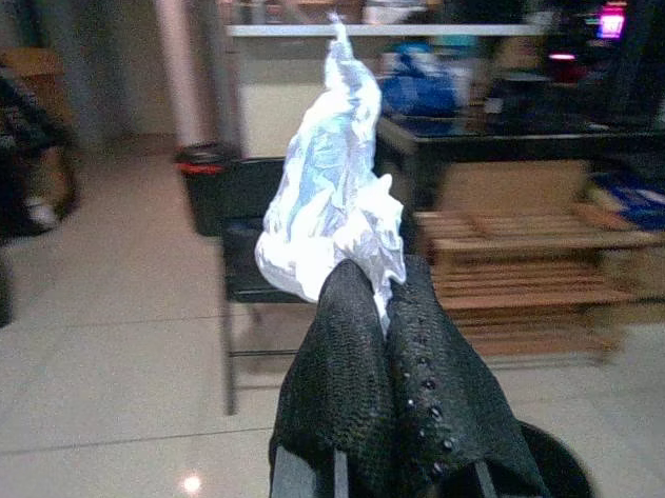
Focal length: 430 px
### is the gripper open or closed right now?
closed on the plastic

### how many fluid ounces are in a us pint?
there are 16 us fluid ounces in a us pint.

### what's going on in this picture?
a gripper with dark textured fingers is holding up a crumpled, whitish plastic wrapper in a room with a tiled floor, a black chair and wooden slatted shelves in the blurry background.

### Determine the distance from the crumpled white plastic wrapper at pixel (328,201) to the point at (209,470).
1.081 meters

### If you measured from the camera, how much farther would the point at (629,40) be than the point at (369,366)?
1.062 meters

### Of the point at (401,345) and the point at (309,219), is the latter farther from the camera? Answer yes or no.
yes

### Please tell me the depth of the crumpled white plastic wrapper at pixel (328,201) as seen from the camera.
0.127 meters

